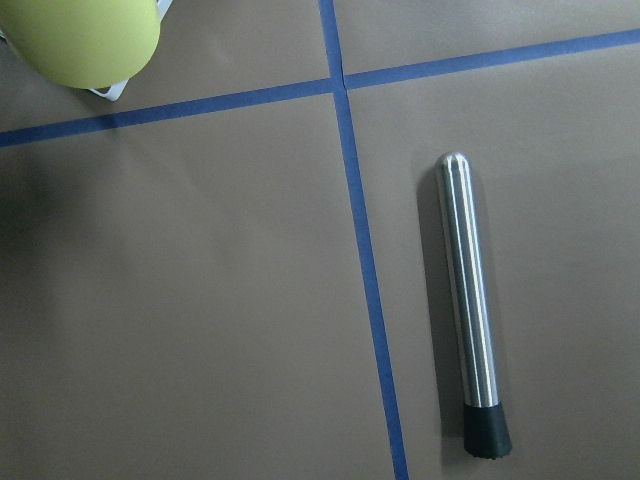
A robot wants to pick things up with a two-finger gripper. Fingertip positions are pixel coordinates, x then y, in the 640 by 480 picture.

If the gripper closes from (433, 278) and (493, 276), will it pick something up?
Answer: Yes

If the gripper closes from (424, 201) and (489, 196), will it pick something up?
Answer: No

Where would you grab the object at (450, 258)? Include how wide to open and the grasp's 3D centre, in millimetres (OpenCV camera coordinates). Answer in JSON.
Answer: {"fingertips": [[435, 308], [499, 300]], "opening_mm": 45, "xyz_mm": [103, 44, 327]}

